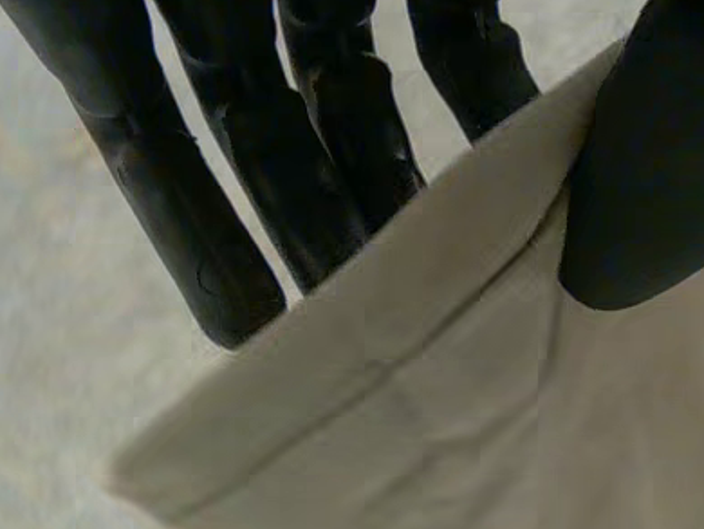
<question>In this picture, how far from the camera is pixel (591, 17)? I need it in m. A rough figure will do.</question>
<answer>About 0.78m.</answer>
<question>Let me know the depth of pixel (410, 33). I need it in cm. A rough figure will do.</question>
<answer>About 74cm.</answer>
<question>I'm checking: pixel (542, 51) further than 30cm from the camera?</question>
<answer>Yep.</answer>
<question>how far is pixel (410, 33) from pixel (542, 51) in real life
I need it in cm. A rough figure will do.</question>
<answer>About 15cm.</answer>
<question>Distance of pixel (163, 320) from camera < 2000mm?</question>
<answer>Yep.</answer>
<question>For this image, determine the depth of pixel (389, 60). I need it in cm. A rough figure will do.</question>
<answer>About 74cm.</answer>
